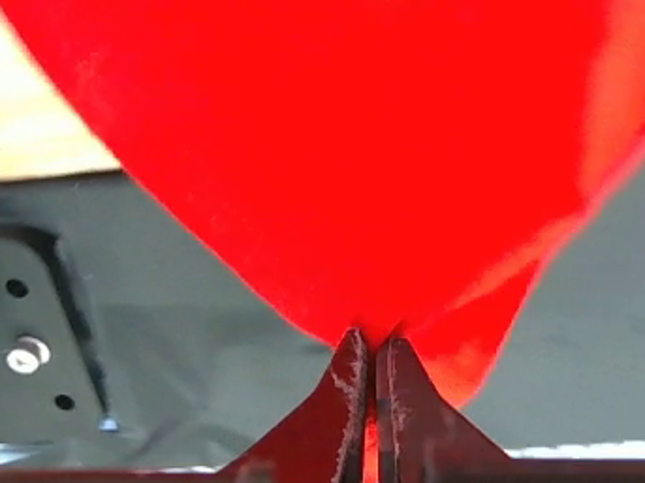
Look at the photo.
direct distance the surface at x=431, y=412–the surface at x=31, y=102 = 5 in.
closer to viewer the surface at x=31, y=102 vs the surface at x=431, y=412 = The surface at x=431, y=412.
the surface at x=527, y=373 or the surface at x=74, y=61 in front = The surface at x=74, y=61.
